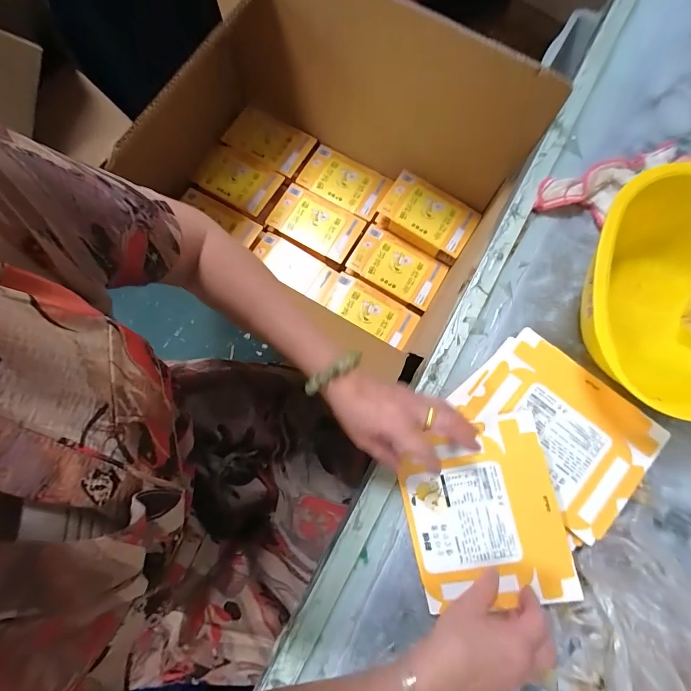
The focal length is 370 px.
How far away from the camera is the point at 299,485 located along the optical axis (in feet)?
1.880

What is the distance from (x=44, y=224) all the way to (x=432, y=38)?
0.505 metres

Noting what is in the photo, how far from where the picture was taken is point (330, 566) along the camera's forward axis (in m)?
0.366

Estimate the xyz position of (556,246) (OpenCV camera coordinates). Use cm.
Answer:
(25.1, -11.8, 44.0)

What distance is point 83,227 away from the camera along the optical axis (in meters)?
0.219

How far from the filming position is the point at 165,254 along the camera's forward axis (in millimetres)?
279

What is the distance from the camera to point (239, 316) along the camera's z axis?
32.6 centimetres

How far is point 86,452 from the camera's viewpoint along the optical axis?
0.198 metres

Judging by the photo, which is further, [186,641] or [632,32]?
[632,32]

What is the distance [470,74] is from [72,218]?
52.1 centimetres

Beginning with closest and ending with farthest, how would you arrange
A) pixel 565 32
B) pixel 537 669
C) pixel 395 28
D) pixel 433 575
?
1. pixel 537 669
2. pixel 433 575
3. pixel 395 28
4. pixel 565 32

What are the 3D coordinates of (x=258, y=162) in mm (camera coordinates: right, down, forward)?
(-175, -367, 744)

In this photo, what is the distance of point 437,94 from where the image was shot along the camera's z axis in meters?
0.561

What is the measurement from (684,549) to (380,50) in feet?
2.332

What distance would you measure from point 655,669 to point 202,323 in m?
0.991

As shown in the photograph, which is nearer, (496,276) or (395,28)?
(496,276)

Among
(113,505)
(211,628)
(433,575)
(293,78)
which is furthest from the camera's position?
(293,78)

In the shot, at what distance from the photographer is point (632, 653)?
0.301m

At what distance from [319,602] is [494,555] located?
0.566 feet

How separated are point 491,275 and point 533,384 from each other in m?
0.135

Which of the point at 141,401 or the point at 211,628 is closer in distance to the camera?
the point at 141,401

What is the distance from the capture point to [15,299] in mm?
175

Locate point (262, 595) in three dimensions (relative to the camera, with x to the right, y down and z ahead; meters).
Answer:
(-0.095, 0.288, 0.427)
